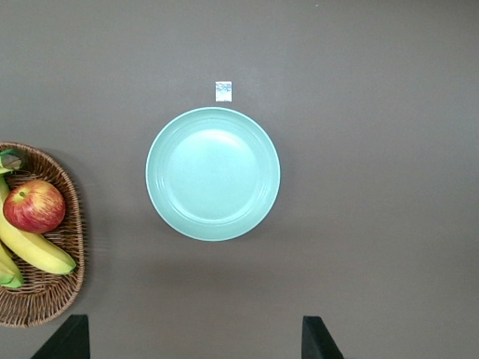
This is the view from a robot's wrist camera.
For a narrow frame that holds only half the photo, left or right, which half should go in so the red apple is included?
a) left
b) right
a
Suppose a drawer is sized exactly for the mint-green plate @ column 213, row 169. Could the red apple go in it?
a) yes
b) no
a
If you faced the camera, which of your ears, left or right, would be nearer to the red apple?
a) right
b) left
a
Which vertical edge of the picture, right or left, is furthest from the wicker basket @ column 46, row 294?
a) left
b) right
b
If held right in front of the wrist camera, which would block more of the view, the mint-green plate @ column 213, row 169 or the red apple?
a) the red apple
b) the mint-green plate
b
